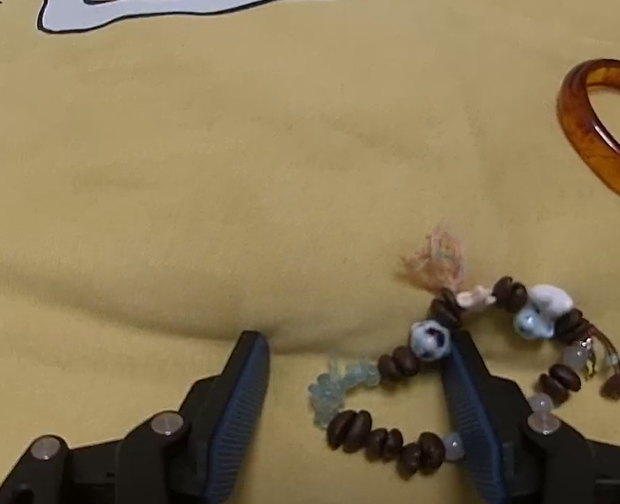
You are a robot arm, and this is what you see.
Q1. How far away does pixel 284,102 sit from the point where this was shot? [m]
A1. 0.15 meters

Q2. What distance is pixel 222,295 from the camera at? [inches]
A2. 5 inches

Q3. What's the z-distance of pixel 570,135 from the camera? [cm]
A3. 13 centimeters

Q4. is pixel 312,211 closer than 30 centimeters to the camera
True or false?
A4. true

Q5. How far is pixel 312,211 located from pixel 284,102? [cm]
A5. 5 centimeters

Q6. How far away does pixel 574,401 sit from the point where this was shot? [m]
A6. 0.09 meters

